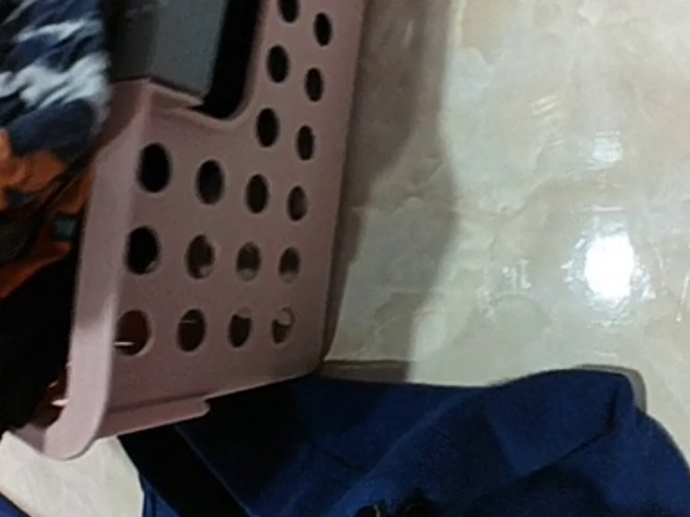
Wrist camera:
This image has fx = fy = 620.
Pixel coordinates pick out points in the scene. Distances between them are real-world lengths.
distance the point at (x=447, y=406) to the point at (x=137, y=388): 3 inches
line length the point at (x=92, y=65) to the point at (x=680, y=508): 5 inches
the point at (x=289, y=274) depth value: 6 inches
